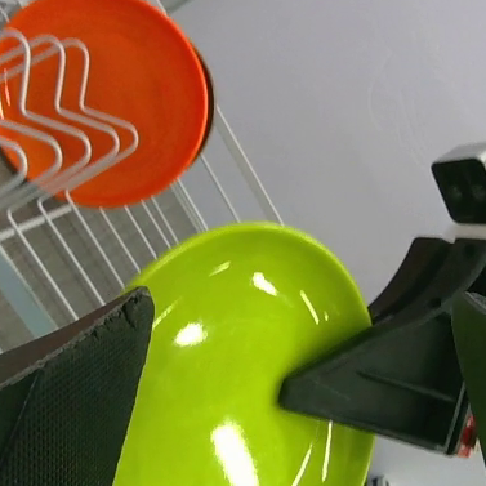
Which would be closer to the fingertips, the dish rack @ (8, 262) or the orange plate @ (145, 81)?
A) the dish rack
B) the orange plate
Answer: A) the dish rack
